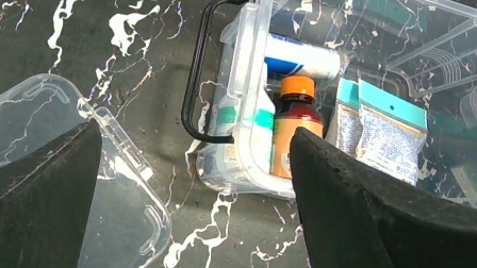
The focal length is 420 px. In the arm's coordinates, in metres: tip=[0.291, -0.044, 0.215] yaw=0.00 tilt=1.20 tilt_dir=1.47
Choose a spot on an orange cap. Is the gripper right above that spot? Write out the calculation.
Orange cap: at (301, 85)
Spot straight below the gripper: (131, 182)
Offset right in the image ≈ 0.135 m
Offset up in the image ≈ 0.082 m
Image right, in the arm's axes = (cos(yaw), sin(yaw)) = (cos(0.00), sin(0.00)) = (1.000, 0.000)
Image up, in the arm's axes = (-sin(yaw), cos(yaw)) = (0.000, 1.000)
Move = offset right · image right + offset up · image up = 0.135 · (1.000, 0.000) + 0.082 · (0.000, 1.000) = (0.135, 0.082) m
Goal = tip + move = (0.291, -0.044) + (0.135, 0.082) = (0.426, 0.038) m
Length of the move = √(0.135² + 0.082²) = 0.158 m
Lined up (within 0.02 m)? 0.158 ≥ 0.02, so no
